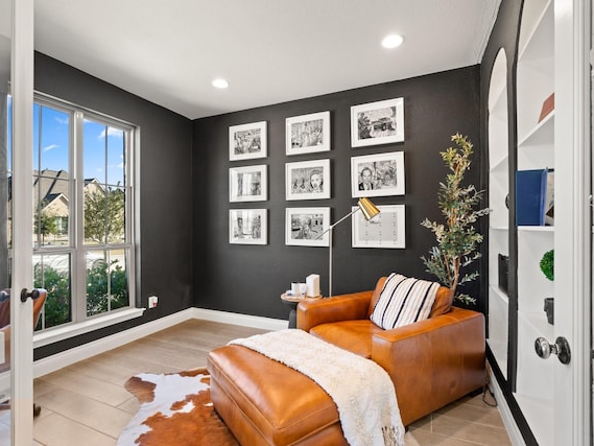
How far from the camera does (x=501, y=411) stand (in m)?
2.08

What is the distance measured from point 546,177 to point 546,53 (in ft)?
2.49

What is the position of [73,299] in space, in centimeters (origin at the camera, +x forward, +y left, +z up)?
(306, 207, -71)

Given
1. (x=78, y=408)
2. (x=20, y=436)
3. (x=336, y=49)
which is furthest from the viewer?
(x=336, y=49)

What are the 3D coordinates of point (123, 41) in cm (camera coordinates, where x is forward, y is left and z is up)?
(255, 134, 140)

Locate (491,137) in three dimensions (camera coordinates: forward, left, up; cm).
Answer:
(258, -152, 67)

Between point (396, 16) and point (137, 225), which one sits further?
point (137, 225)

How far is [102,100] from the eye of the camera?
3241mm

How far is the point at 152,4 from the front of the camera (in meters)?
2.14

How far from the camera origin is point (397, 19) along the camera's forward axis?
2282mm

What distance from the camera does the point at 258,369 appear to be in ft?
5.78

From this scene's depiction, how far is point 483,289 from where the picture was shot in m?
2.79

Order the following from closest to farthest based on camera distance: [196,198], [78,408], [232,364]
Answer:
[232,364]
[78,408]
[196,198]

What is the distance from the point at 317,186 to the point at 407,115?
114 cm

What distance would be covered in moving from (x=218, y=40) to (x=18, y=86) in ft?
5.11

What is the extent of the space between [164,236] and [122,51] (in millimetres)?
2023

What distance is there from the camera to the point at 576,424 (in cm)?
80

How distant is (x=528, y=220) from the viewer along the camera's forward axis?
1526 mm

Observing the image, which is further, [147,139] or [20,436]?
[147,139]

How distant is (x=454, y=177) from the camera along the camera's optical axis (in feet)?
8.54

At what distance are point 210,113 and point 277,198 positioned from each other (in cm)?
143

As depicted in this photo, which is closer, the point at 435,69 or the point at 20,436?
the point at 20,436

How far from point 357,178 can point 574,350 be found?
2708 millimetres
